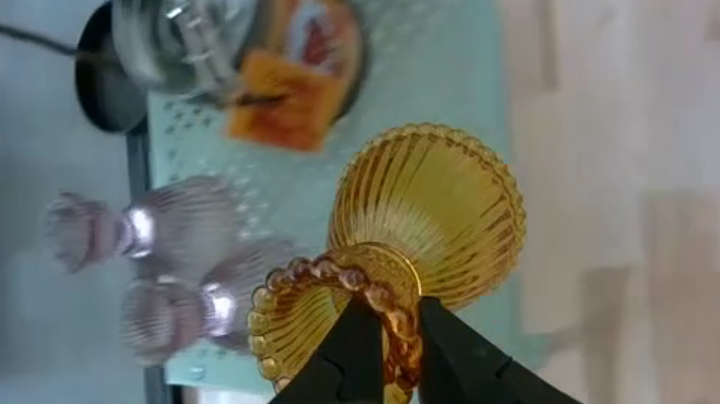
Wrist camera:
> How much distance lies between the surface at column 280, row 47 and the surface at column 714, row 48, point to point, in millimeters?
316 millimeters
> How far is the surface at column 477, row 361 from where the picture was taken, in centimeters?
7 centimeters
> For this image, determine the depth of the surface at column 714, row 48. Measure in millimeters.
341 millimeters
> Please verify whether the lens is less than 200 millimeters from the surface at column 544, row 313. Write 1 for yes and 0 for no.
0
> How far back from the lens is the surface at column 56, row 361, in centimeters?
185 centimeters
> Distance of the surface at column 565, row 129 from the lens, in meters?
0.38 meters
